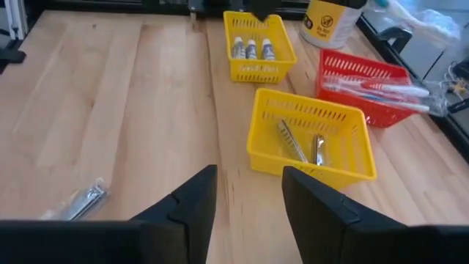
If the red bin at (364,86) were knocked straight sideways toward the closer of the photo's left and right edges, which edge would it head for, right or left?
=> right
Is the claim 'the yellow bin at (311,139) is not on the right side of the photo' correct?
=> no
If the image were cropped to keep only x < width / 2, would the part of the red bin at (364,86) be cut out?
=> yes
